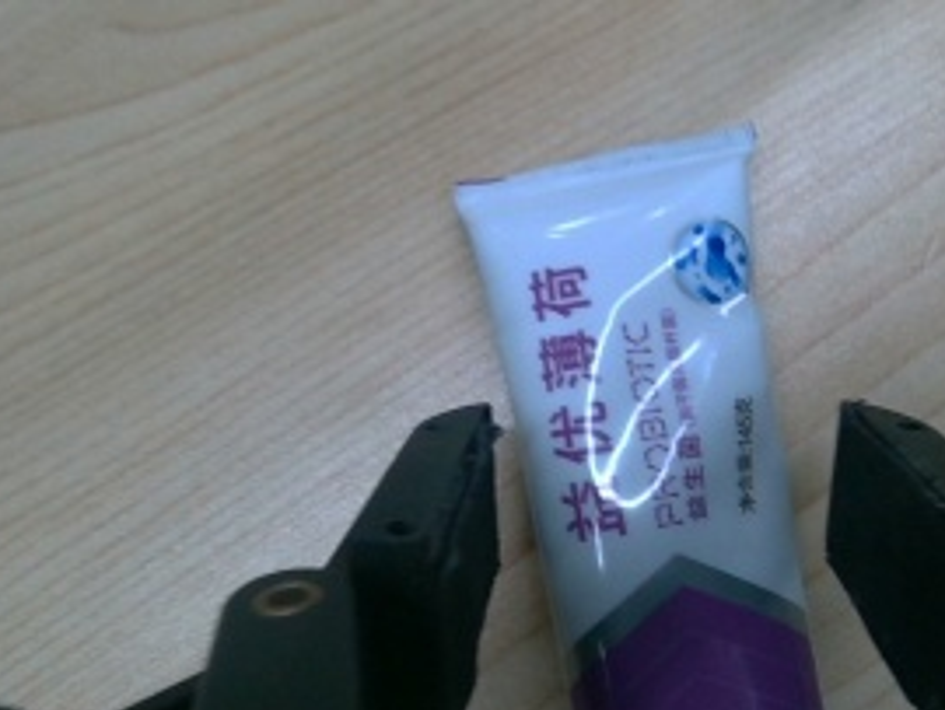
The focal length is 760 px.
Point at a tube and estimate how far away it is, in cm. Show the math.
Pixel: (666, 526)
Endpoints: (532, 517), (786, 483)
Size in the image = sqrt((786 - 532)^2 + (517 - 483)^2) = 256 px
Physical size ≈ 3.6 cm
Depth = focal length * physical size / size in the image = 760 * 3.6 / 256 = 10.7 cm
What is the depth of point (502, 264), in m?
0.11
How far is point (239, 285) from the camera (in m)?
0.12
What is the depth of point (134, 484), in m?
0.12
